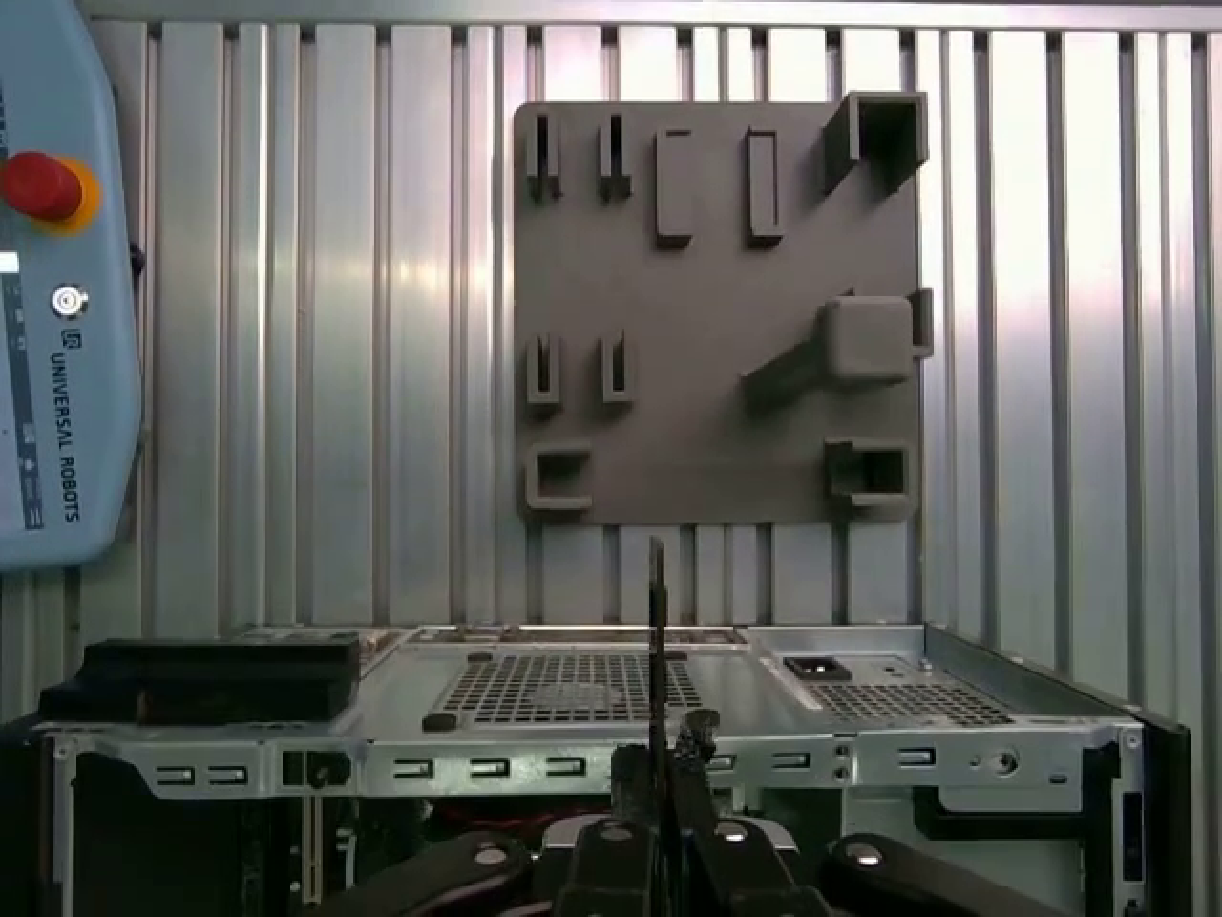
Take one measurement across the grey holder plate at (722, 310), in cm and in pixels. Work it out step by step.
Physical span ≈ 21.4 cm
Edges: (718, 105), (723, 522)
Span in pixels = √((723 − 718)² + (522 − 105)²) = 417 px
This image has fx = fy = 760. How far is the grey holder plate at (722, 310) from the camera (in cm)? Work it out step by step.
Depth = focal length × physical span ÷ span in pixels = 760 × 21.4 ÷ 417 = 39.0 cm
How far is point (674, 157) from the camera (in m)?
0.377
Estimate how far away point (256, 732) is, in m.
0.224
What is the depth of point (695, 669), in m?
0.303
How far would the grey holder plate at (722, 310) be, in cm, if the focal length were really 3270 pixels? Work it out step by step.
Depth = focal length × physical span ÷ span in pixels = 3270 × 21.4 ÷ 417 = 167.8 cm
